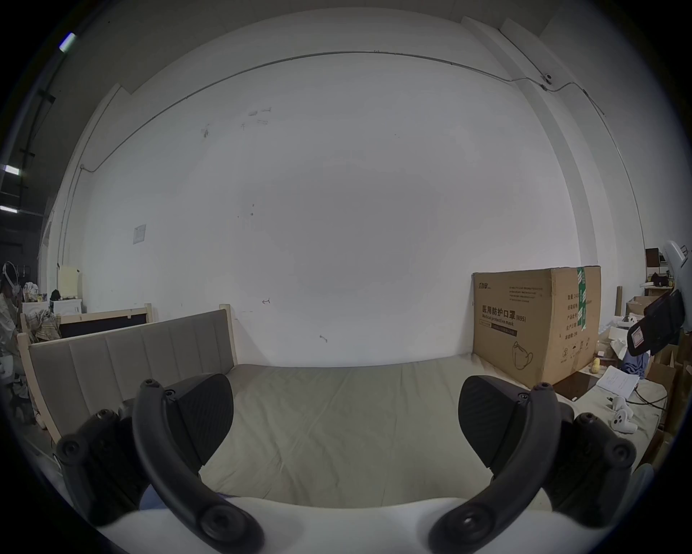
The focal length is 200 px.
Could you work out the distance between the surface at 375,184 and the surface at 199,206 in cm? 124.5 cm.
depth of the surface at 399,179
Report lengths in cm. 114.1 cm.
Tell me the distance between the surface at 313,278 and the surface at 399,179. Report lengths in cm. 80.2 cm.
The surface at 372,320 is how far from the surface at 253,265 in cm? 78.4 cm.
